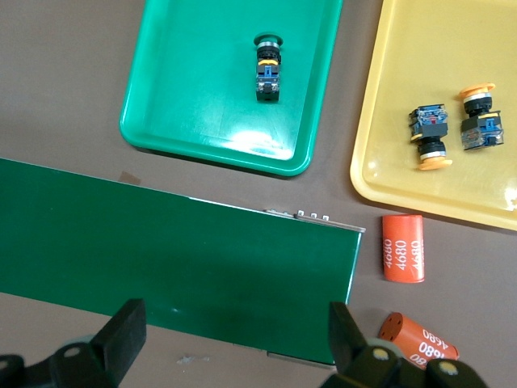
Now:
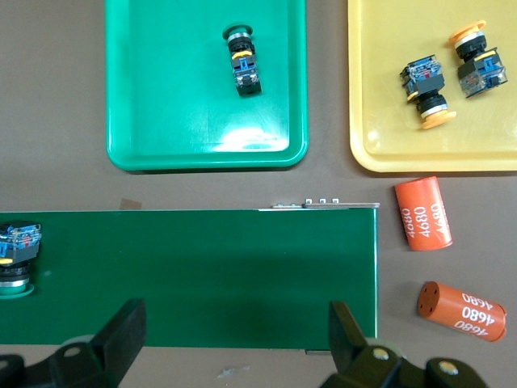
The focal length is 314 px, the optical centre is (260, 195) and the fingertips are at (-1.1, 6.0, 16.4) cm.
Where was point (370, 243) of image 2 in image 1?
[349, 264]
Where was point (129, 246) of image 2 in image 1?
[121, 219]
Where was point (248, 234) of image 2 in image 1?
[238, 232]
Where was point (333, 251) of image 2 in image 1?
[313, 264]
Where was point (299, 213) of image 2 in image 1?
[290, 222]
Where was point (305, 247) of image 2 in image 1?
[289, 255]
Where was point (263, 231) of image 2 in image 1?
[253, 232]
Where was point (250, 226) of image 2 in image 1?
[241, 225]
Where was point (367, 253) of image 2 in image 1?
[345, 273]
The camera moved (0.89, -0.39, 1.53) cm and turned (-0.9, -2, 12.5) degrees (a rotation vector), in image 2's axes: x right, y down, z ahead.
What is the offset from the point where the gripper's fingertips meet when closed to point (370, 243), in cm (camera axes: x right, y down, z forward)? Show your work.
Same point in image 1: (349, 264)
Lens distortion: small
With the camera's turn undone = (349, 264) rotated by (0.9, 2, -12.5) degrees = (373, 237)
Parallax in y = 237 - 243 = -6 px, too small to triangulate
Depth ~ 32.9 cm
Right of the camera = (x - centre x) * depth / focal length = (370 - 260) * 32.9 / 314 = 11.5 cm
Down from the camera = (y - centre y) * depth / focal length = (243 - 195) * 32.9 / 314 = 5.0 cm
Offset = (right, down, depth) - fingertips = (11.5, 5.0, 32.9) - (-1.1, 6.0, 16.4) = (12.6, -1.0, 16.5) cm
Is that point where the fingertips would close? no
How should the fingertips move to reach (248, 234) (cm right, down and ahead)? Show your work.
Same point in image 1: (238, 232)
Lens distortion: small
With the camera's turn undone = (238, 232) rotated by (0.9, 2, -12.5) degrees = (257, 230)
Parallax in x = 257 - 248 = 9 px, too small to triangulate
Depth ~ 33.4 cm
Right of the camera = (x - centre x) * depth / focal length = (248 - 260) * 33.4 / 314 = -1.3 cm
Down from the camera = (y - centre y) * depth / focal length = (234 - 195) * 33.4 / 314 = 4.1 cm
Offset = (right, down, depth) - fingertips = (-1.3, 4.1, 33.4) - (-1.1, 6.0, 16.4) = (-0.2, -1.9, 17.0) cm
Is that point where the fingertips would close? no
